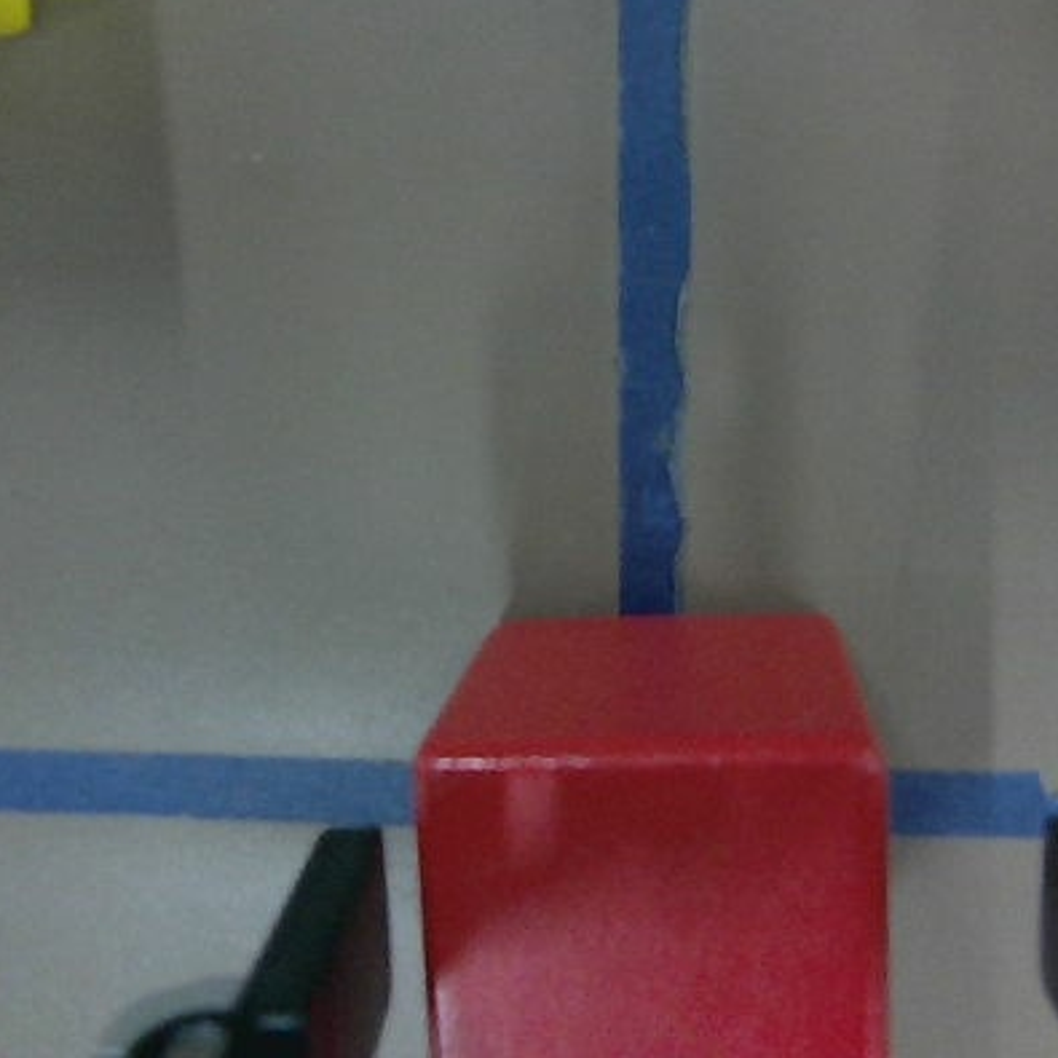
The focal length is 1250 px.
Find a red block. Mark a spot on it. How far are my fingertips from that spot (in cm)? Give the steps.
Where the fingertips would meet: pixel (707, 863), depth ≈ 16.0 cm
Red block: pixel (654, 815), depth ≈ 12.9 cm
Ahead = object depth - fingertip depth = 12.9 - 16.0 = -3.1 cm
Right of the fingertips ≈ -0.8 cm
Down from the fingertips ≈ -1.6 cm
Distance = √(ahead² + right² + down²) = √((-3.1)² + (-0.8)² + (-1.6)²) = 3.6 cm
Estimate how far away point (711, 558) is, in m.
0.175
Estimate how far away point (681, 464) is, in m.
0.173
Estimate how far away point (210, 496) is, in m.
0.180
